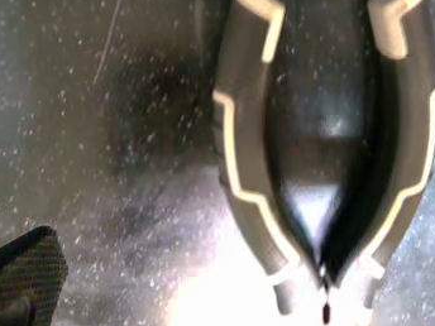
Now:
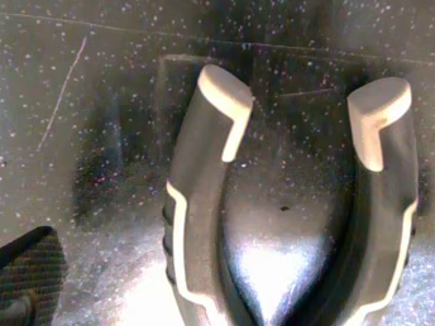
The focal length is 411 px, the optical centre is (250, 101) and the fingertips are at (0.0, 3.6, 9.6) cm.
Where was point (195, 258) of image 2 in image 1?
[246, 156]
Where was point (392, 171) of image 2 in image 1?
[415, 56]
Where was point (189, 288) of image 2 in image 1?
[242, 188]
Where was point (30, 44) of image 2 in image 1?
out of view
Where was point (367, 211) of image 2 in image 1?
[395, 102]
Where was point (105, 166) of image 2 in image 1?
[155, 92]
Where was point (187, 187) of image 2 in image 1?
[233, 90]
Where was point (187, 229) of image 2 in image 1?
[237, 129]
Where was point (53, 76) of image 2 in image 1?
[103, 12]
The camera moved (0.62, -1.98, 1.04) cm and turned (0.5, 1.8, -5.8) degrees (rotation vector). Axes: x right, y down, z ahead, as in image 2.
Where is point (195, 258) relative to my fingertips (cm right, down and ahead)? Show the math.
Match in image 1: (246, 156)
Lens distortion: small
With the camera's turn undone = (246, 156) rotated by (-0.5, -1.8, 5.8) degrees = (227, 158)
Parallax in y = 158 - 258 = -100 px
Pixels from centre = 158 - 101 = 57 px
Depth = (focal length · move down - pixels from centre · move ahead) / parallax = (411 · (-1.98) - 57 · 1.04) / (-100) = (-813.78 - 59.28) / (-100) = -873.06 / (-100) = 8.7 cm
Right of the camera = (x - centre x) · depth / focal length = (195 - 250) · 8.7 / 411 = -1.2 cm
Down from the camera = (y - centre y) · depth / focal length = (258 - 101) · 8.7 / 411 = 3.3 cm
From the fingertips = (right, down, depth) - fingertips = (-1.2, 3.3, 8.7) - (0.0, 3.6, 9.6) = (-1.2, -0.3, -0.9) cm
Would the fingertips close on that exact spot? yes
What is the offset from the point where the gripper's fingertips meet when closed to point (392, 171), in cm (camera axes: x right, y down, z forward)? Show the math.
Match in image 1: (415, 56)
Lens distortion: small
With the camera's turn undone = (415, 56) rotated by (-0.5, -1.8, 5.8) degrees = (404, 76)
Parallax in y = 76 - 171 = -95 px
Pixels from centre = 76 - 101 = -25 px
Depth = (focal length · move down - pixels from centre · move ahead) / parallax = (411 · (-1.98) - (-25) · 1.04) / (-95) = (-813.78 - (-26)) / (-95) = -787.78 / (-95) = 8.3 cm
Right of the camera = (x - centre x) · depth / focal length = (392 - 250) · 8.3 / 411 = 2.9 cm
Down from the camera = (y - centre y) · depth / focal length = (171 - 101) · 8.3 / 411 = 1.4 cm
From the fingertips = (right, down, depth) - fingertips = (2.9, 1.4, 8.3) - (0.0, 3.6, 9.6) = (2.9, -2.2, -1.3) cm
Would the fingertips close on that exact spot? no
